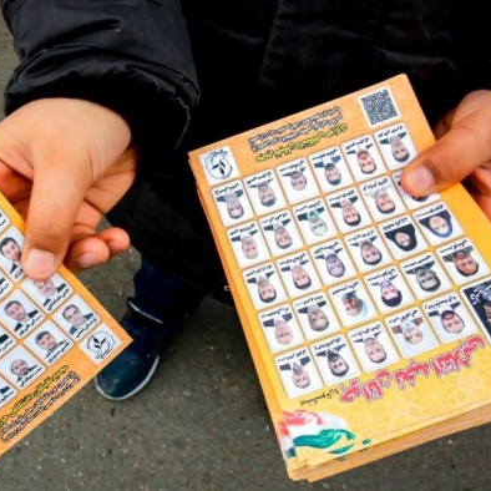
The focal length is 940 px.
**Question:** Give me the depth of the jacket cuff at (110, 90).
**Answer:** The jacket cuff at (110, 90) sits about 0.561 meters away.

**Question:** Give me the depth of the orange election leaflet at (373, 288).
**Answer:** The orange election leaflet at (373, 288) sits about 0.575 meters away.

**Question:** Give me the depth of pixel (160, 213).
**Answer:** Pixel (160, 213) sits about 0.712 meters away.

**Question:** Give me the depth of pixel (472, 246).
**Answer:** Pixel (472, 246) sits about 0.571 meters away.

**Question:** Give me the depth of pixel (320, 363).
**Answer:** Pixel (320, 363) sits about 0.564 meters away.

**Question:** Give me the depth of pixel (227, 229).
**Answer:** Pixel (227, 229) sits about 0.595 meters away.

